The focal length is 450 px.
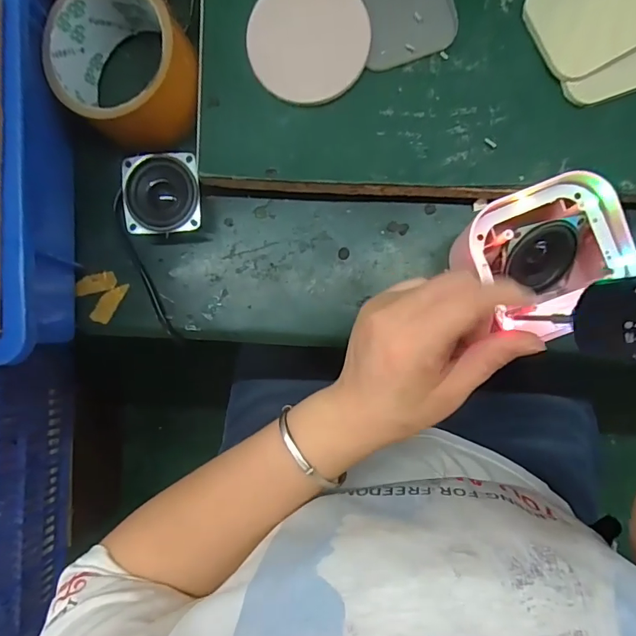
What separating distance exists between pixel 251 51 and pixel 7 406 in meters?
0.674

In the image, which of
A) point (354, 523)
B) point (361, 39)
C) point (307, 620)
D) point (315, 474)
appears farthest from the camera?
point (361, 39)

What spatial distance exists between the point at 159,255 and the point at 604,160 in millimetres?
310

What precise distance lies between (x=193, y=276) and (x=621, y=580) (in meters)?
0.320

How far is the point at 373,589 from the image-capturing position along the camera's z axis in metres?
0.212

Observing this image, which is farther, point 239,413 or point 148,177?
point 239,413

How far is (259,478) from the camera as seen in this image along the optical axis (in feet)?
0.968

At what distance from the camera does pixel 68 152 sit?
13.58 inches

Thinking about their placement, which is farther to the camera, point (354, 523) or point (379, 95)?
point (379, 95)

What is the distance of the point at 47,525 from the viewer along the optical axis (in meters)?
0.805

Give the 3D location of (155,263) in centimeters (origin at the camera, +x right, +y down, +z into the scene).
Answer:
(-11.9, -3.7, 34.0)

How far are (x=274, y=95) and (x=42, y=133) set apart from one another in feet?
0.492

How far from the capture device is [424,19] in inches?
12.43

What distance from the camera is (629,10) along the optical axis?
305 mm

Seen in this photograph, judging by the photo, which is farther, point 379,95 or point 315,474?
point 379,95

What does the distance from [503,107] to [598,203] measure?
3.47 inches

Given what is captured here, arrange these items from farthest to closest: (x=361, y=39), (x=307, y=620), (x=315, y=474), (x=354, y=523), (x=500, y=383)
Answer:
(x=500, y=383) → (x=361, y=39) → (x=315, y=474) → (x=354, y=523) → (x=307, y=620)

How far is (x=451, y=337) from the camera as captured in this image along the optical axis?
22.9cm

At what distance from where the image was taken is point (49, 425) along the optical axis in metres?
0.831

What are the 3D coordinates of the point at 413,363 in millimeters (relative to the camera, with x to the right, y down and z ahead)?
(50, 25, 231)

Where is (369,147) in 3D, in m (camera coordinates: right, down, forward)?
(0.034, -0.110, 0.314)

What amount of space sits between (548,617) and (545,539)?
4.7 cm

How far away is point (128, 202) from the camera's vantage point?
325 mm
